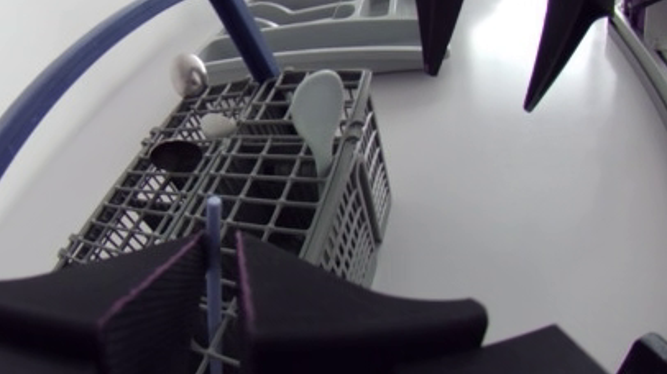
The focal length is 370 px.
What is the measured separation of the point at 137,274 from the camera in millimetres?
63

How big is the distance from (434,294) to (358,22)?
1.177 ft

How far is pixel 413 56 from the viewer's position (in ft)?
1.291

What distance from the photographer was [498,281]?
9.25 inches

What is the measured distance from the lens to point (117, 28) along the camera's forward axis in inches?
4.63

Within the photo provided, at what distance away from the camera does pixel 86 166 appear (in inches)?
18.92

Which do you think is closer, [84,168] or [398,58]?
[398,58]

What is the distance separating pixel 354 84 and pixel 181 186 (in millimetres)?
118

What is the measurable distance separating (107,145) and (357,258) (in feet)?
1.568

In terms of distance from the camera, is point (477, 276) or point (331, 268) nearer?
point (331, 268)

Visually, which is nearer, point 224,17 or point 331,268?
point 331,268

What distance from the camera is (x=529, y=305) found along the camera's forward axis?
21.6cm

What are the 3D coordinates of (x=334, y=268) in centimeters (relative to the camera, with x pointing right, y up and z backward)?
(0.1, -4.0, -18.3)

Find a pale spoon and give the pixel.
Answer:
(319, 114)

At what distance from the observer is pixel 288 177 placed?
0.571 feet

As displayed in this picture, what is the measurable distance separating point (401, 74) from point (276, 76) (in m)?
0.228

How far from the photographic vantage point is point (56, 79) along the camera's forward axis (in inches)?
3.74

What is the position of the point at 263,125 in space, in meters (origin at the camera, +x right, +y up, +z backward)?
(-0.040, 0.035, -0.209)
